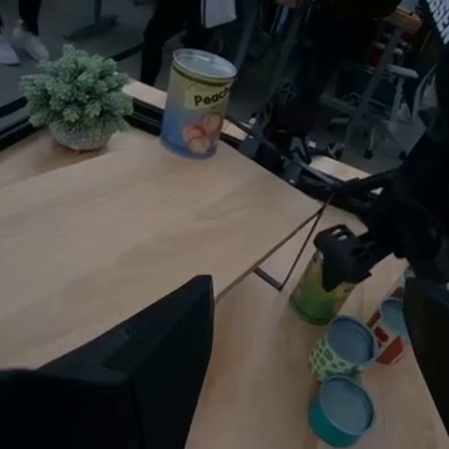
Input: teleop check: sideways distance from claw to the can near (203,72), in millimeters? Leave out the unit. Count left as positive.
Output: 88
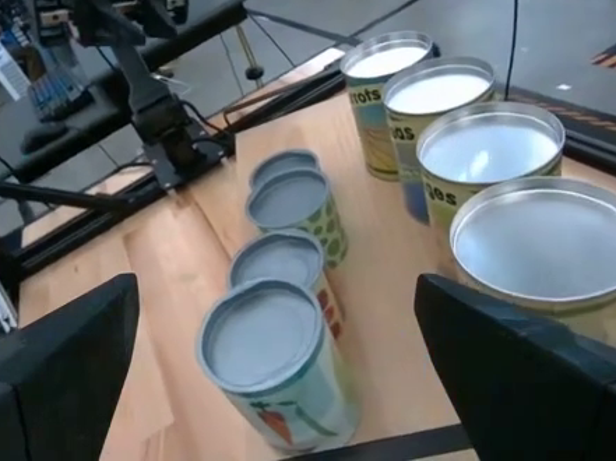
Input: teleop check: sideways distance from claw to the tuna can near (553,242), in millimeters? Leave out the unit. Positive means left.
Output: -115
